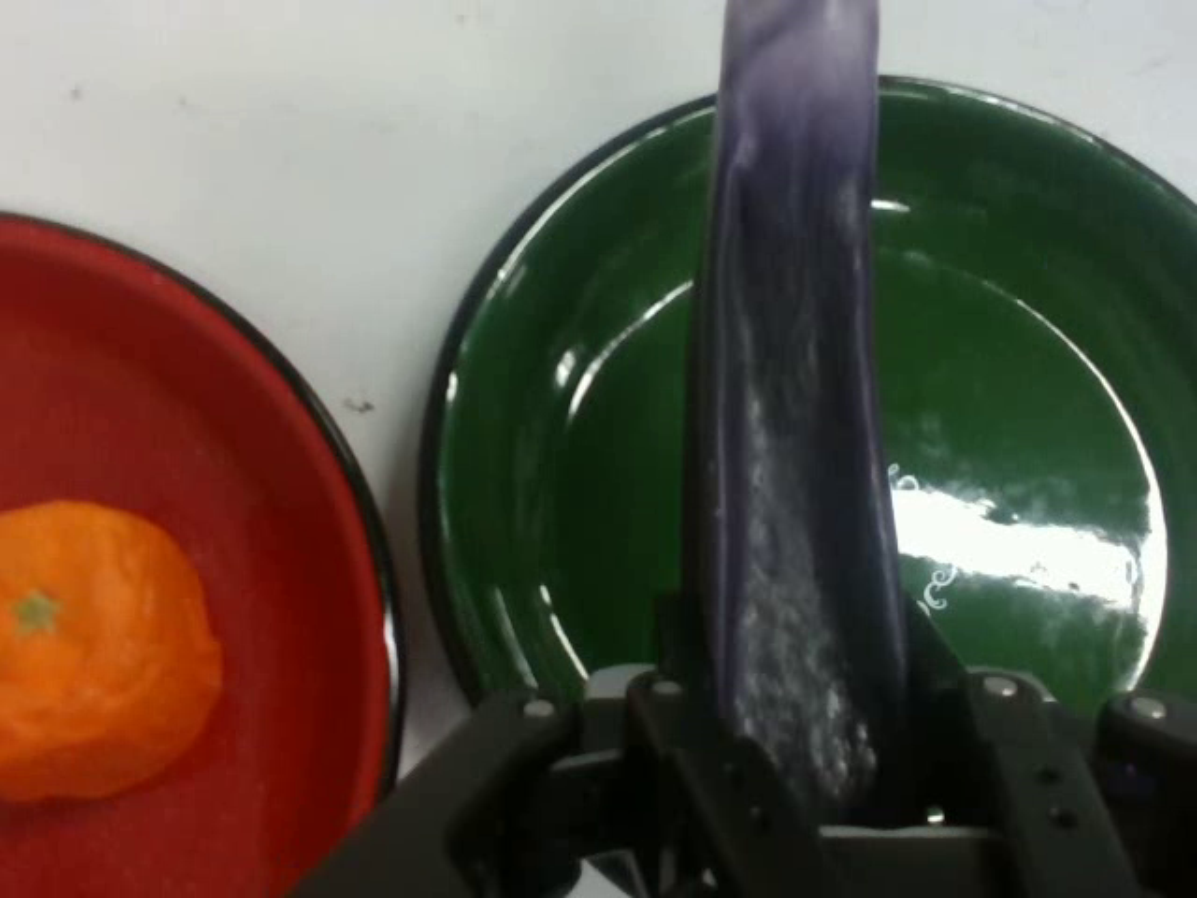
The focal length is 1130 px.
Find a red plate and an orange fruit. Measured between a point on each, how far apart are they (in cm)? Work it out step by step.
Red plate: at (146, 403), depth: about 28.6 cm
Orange fruit: at (109, 653), depth: about 22.8 cm
Offset across the image: about 5.5 cm
Depth offset = 28.6 - 22.8 = 5.8 cm
Straight-line distance = sqrt(offset across the image^2 + depth offset^2) = sqrt(5.5^2 + 5.8^2) = 8.0 cm
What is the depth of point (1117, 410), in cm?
30.6
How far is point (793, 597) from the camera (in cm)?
16.2
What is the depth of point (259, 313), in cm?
30.5
